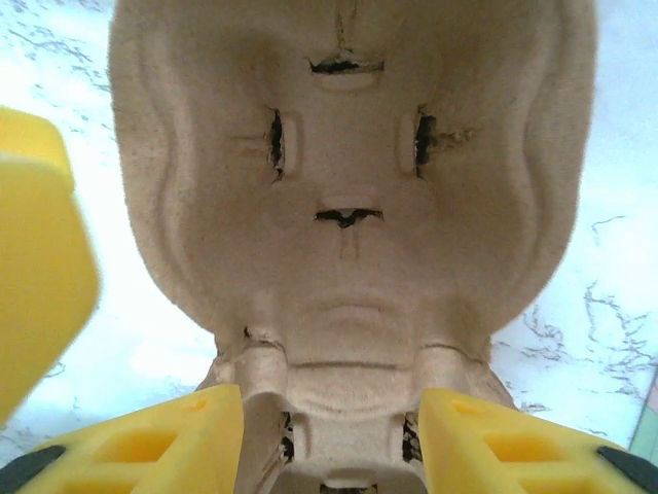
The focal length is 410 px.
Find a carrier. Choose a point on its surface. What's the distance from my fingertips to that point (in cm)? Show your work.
Where the fingertips would meet: at (331, 406), depth ≈ 9.3 cm
Carrier: at (350, 184), depth ≈ 13.3 cm
Ahead = object depth - fingertip depth = 13.3 - 9.3 = 4.0 cm
Right of the fingertips ≈ 0.6 cm
Down from the fingertips ≈ -5.8 cm
Straight-line distance = sqrt(ahead^2 + right^2 + down^2) = sqrt(4.0^2 + 0.6^2 + (-5.8)^2) = 7.1 cm
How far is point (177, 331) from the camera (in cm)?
18.4
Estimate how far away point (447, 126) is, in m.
0.117
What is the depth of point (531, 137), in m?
0.090
